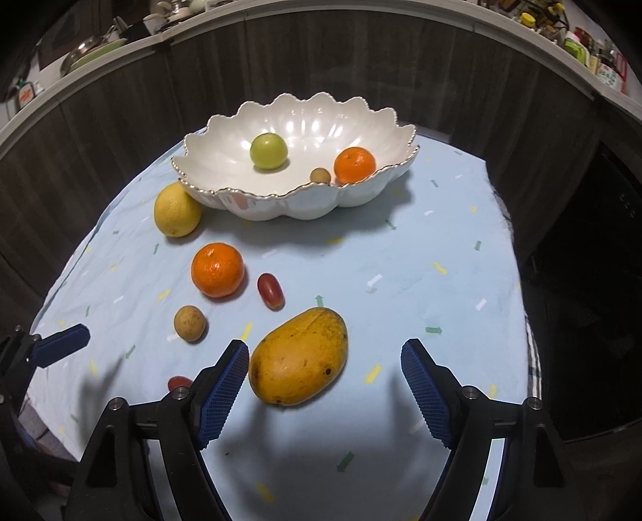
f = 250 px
[request] What's the depth to the point at (294,233)?
[reply] 23.5cm
[request] What's the depth to the point at (208,167)?
[reply] 26.8cm
[request] What's the depth to the point at (464,395)?
[reply] 6.8cm
[request] What's the depth to the point at (412,177)?
[reply] 29.2cm
[request] What's the depth to the point at (189,157)?
[reply] 24.2cm
[request] What's the depth to the point at (375,218)?
[reply] 24.4cm
